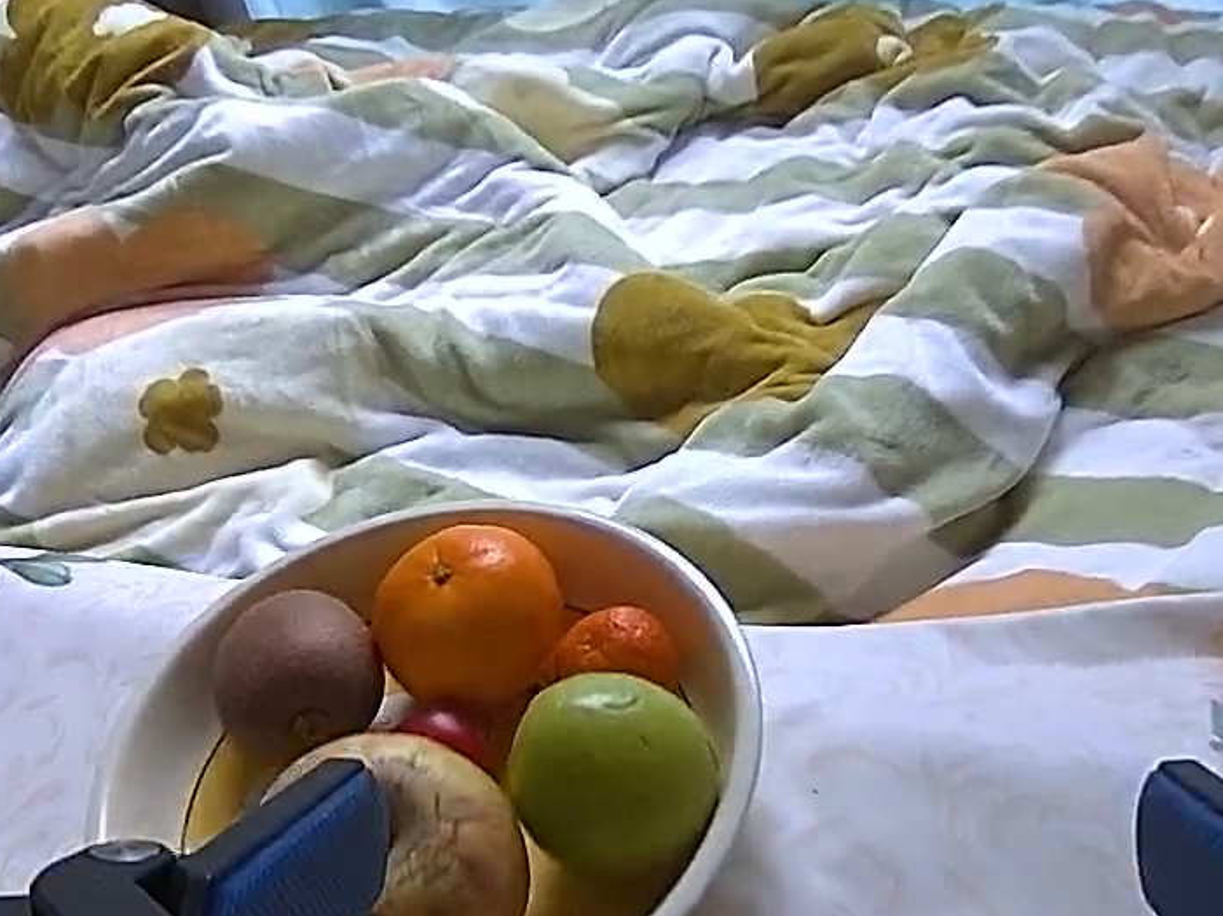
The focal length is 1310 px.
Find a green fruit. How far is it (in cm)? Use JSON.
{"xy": [613, 763], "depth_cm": 30.7}
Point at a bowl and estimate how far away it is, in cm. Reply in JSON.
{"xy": [177, 786], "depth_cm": 36.0}
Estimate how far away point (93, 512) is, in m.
0.79
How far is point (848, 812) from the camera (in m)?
0.34
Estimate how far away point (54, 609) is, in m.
0.45
